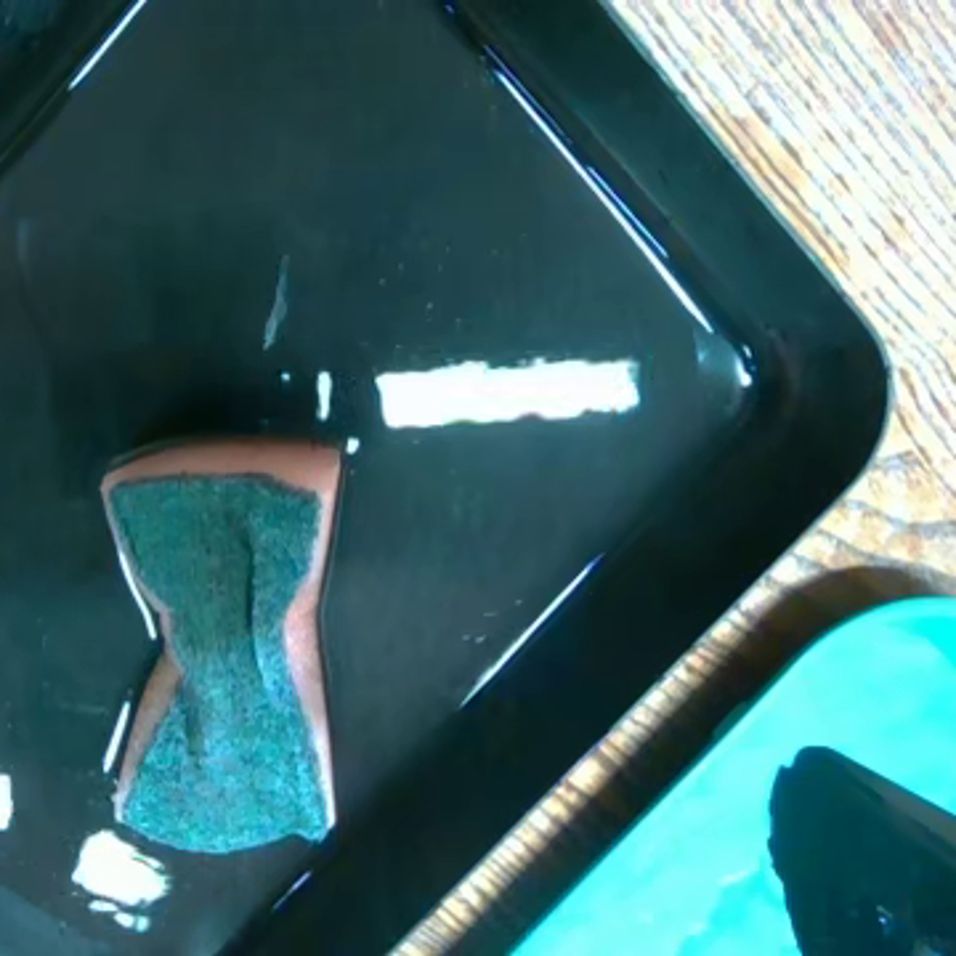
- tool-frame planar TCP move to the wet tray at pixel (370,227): 0.003 meters to the right, then 0.038 meters up.
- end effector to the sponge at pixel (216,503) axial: 0.081 meters.
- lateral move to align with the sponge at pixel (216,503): 0.028 meters to the left.
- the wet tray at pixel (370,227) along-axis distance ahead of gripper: 0.132 meters.
